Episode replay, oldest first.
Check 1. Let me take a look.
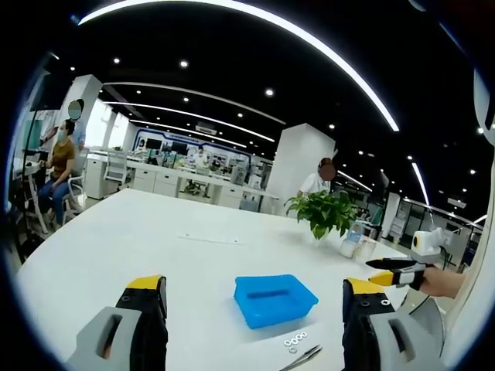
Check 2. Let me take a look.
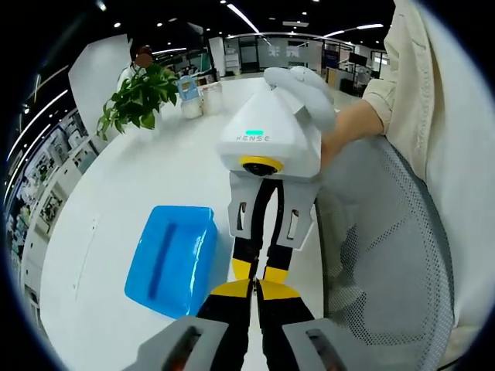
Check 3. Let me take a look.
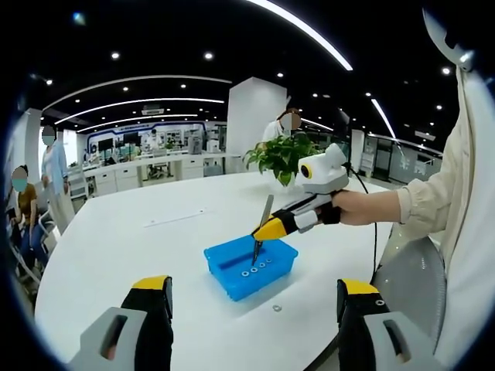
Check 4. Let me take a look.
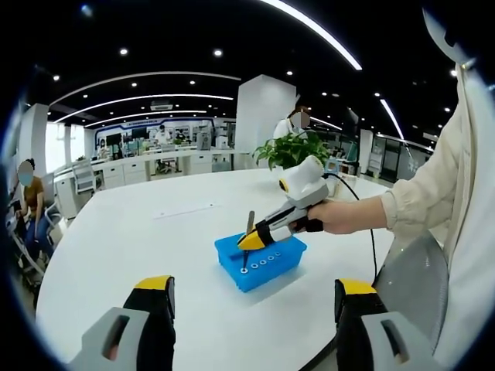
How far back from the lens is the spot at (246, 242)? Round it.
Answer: Relative to the camera, the spot at (246, 242) sits at a depth of 0.3 metres.
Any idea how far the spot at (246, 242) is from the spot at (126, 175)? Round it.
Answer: Taking depth into account, the spot at (246, 242) and the spot at (126, 175) are 2.6 metres apart.
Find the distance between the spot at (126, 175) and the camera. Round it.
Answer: The camera sees the spot at (126, 175) at a depth of 1.9 metres.
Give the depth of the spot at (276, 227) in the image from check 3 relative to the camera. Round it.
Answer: The distance from the camera to the spot at (276, 227) in the image from check 3 is 0.2 metres.
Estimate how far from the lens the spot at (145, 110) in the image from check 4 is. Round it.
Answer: The spot at (145, 110) in the image from check 4 appears at a camera distance of 4.3 metres.
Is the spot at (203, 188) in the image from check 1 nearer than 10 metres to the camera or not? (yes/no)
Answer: Yes
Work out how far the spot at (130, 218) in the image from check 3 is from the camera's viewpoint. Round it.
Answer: The camera's distance to the spot at (130, 218) in the image from check 3 comes out to 0.5 metres.
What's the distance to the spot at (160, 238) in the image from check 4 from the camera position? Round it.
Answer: Measured from the camera, the spot at (160, 238) in the image from check 4 is 0.4 metres away.
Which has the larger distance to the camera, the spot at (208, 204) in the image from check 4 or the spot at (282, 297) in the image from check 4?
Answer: Seen from the camera, of the spot at (208, 204) in the image from check 4 and the spot at (282, 297) in the image from check 4 the further one is the spot at (208, 204) in the image from check 4.
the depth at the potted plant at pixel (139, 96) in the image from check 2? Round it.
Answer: The camera's distance to the potted plant at pixel (139, 96) in the image from check 2 comes out to 0.4 metres.
